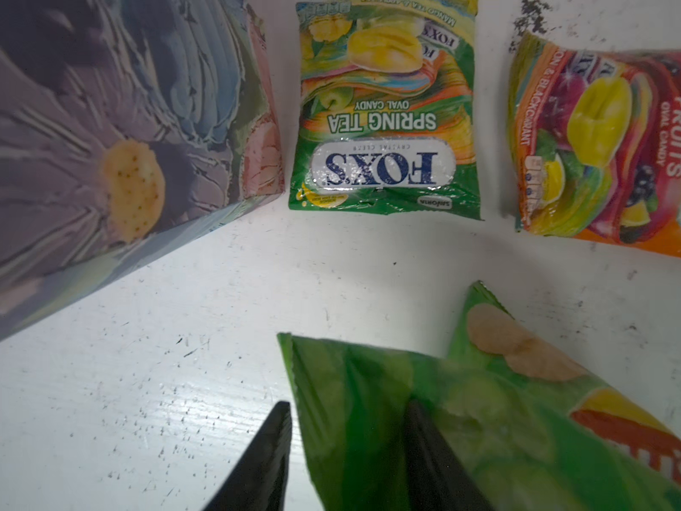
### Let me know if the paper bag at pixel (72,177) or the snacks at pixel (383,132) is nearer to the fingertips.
The paper bag

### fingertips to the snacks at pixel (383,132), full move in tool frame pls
Right by 22 mm, up by 69 mm, forward by 141 mm

